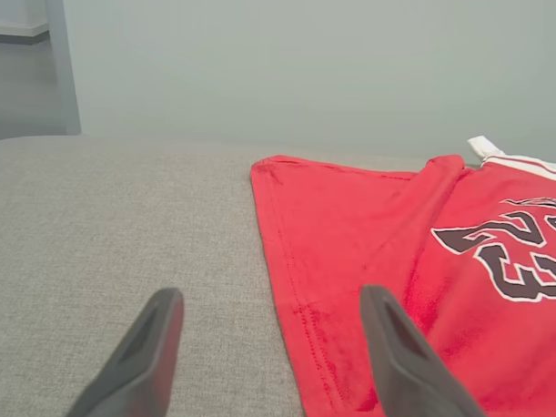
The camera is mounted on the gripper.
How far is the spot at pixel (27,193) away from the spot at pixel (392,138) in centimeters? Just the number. 58.4
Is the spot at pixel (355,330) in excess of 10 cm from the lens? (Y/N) Y.
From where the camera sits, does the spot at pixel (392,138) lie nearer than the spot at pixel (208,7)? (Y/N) N.
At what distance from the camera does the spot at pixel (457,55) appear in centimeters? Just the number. 69.9
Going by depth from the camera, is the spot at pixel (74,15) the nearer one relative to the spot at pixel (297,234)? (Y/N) N.
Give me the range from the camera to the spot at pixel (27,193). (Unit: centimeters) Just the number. 34.7
